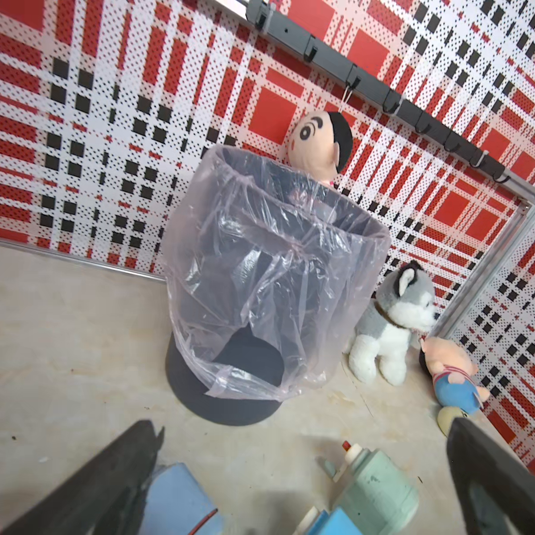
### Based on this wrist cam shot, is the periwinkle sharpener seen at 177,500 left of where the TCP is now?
yes

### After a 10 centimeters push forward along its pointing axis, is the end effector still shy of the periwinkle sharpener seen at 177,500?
no

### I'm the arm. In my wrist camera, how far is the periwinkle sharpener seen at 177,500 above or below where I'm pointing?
16.5 centimeters down

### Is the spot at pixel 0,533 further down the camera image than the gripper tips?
yes

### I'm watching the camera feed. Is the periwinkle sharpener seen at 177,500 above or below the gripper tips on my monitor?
below

